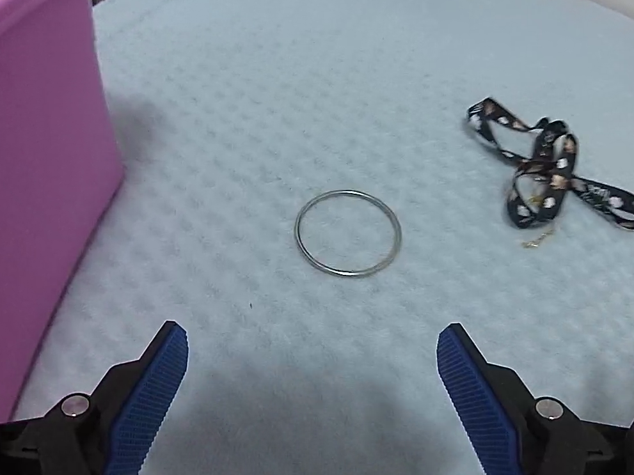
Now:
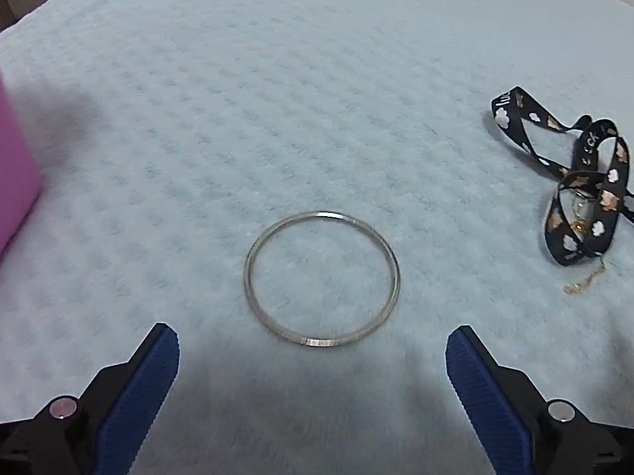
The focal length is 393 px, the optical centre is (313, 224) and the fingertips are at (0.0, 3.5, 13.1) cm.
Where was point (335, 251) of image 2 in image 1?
[355, 216]
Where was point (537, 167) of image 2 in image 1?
[503, 159]
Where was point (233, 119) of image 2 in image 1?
[274, 124]
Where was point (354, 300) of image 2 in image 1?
[370, 247]
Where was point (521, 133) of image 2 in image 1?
[490, 134]
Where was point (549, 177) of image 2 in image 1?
[512, 166]
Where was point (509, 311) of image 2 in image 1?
[478, 256]
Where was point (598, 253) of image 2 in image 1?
[548, 219]
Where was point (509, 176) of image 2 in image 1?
[480, 166]
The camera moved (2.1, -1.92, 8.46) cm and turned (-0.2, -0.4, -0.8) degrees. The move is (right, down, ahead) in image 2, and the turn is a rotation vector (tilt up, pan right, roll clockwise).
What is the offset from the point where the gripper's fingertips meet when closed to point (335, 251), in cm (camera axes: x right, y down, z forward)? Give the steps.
Match in image 1: (355, 216)
Lens distortion: small
With the camera's turn undone = (355, 216) rotated by (0.2, 0.4, 0.8) degrees = (358, 215)
Disparity in y = 215 - 251 = -36 px
Pixels from centre = 215 - 224 = -9 px
Depth = (focal length · move down - pixels from centre · move ahead) / disparity = (393 · (-1.92) - (-9) · 8.46) / (-36) = (-754.56 - (-76.14)) / (-36) = -678.42 / (-36) = 18.8 cm
Right of the camera = (x - centre x) · depth / focal length = (335 - 313) · 18.8 / 393 = 1.1 cm
Down from the camera = (y - centre y) · depth / focal length = (251 - 224) · 18.8 / 393 = 1.3 cm
Offset = (right, down, depth) - fingertips = (1.1, 1.3, 18.8) - (0.0, 3.5, 13.1) = (1.1, -2.2, 5.7) cm
Between the fingers? no
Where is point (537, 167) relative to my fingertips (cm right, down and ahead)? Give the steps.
Match in image 1: (503, 159)
Lens distortion: too large to triangulate
Depth by eye ≈ 23.4 cm
Right of the camera ≈ 15.3 cm
Down from the camera ≈ -3.9 cm
Offset = (right, down, depth) - fingertips = (15.3, -3.9, 23.4) - (0.0, 3.5, 13.1) = (15.3, -7.4, 10.3) cm
Between the fingers? no
